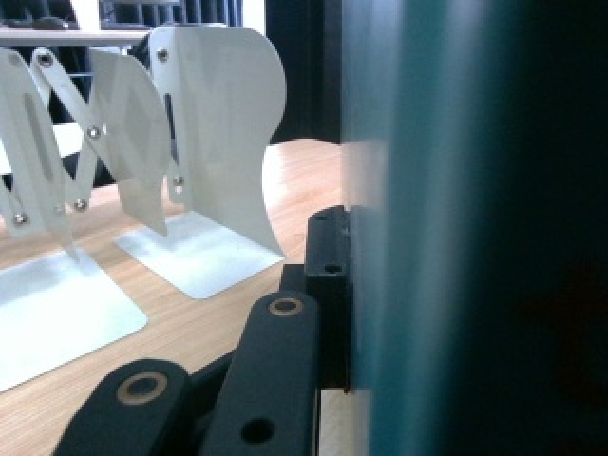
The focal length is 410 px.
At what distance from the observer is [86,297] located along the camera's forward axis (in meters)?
0.295

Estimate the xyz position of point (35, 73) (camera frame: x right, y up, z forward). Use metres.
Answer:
(-0.189, 0.109, 0.300)

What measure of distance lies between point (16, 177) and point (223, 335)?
19.8 centimetres

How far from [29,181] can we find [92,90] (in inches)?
3.30

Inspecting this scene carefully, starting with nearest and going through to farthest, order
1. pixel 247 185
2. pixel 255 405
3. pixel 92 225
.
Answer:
pixel 255 405 → pixel 247 185 → pixel 92 225

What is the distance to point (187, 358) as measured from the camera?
0.799ft

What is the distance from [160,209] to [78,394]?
0.480ft

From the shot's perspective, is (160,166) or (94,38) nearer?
(160,166)

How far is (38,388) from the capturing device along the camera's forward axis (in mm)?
224

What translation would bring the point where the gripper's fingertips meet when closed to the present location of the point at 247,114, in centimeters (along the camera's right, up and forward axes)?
(-5.9, 9.5, 20.9)

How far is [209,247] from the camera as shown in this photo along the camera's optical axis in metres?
0.359

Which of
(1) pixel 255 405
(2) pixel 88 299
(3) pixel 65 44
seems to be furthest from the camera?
(3) pixel 65 44

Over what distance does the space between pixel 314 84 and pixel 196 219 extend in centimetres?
125.2

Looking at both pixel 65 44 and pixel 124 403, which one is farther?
pixel 65 44

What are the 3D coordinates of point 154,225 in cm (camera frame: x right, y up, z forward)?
(-12.0, 0.2, 34.0)

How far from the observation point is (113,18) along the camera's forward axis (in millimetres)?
1791

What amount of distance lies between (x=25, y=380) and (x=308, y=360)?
0.740ft

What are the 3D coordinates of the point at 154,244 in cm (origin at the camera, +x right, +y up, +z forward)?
(-12.9, -1.4, 36.6)

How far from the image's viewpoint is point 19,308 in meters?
0.283

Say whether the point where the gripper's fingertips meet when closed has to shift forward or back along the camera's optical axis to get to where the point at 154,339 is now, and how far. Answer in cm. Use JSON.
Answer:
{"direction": "forward", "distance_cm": 14.5}

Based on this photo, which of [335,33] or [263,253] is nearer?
[263,253]

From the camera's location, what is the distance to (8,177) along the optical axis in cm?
32.0

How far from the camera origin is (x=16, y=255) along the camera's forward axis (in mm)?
346

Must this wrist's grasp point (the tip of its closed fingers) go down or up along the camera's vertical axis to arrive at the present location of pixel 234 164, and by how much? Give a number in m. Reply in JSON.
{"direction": "up", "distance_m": 0.061}

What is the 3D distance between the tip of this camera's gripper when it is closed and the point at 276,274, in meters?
0.216

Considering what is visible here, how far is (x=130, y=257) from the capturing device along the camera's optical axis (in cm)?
34.5

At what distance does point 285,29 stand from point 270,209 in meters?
1.287
